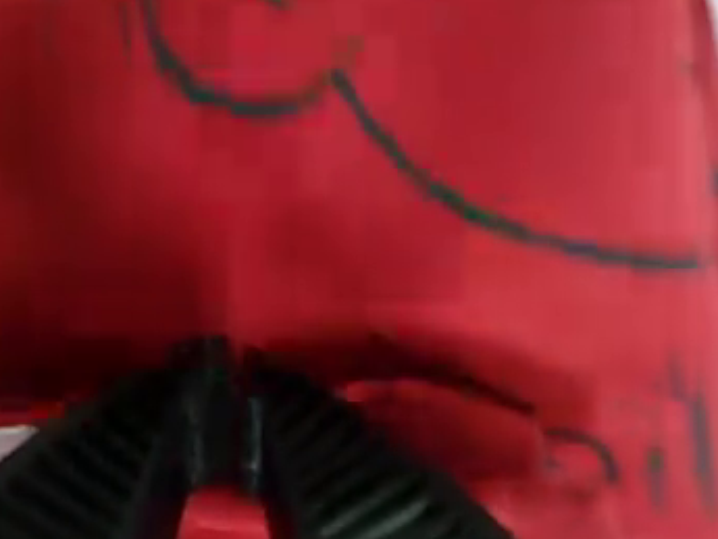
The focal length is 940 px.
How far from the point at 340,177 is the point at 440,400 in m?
0.039

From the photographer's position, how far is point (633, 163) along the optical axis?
0.444 ft

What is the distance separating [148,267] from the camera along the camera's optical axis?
134 mm

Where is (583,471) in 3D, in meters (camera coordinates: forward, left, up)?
(0.153, -0.035, -0.032)

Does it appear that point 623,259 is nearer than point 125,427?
No

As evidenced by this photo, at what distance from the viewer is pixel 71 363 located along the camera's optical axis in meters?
0.140

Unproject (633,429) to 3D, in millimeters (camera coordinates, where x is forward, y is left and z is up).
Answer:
(151, -42, -25)

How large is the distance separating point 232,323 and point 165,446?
32 millimetres

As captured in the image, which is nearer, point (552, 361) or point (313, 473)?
point (313, 473)

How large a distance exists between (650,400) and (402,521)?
6.6 centimetres

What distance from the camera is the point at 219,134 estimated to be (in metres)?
0.128

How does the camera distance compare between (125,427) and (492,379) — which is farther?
(492,379)

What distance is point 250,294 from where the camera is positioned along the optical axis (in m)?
0.137

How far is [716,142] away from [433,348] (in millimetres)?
52

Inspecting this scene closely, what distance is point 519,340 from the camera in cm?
14.2

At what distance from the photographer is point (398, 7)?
12.7 centimetres

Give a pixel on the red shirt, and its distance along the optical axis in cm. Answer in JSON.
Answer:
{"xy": [431, 109], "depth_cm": 13.1}

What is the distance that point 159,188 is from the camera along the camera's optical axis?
0.128 m
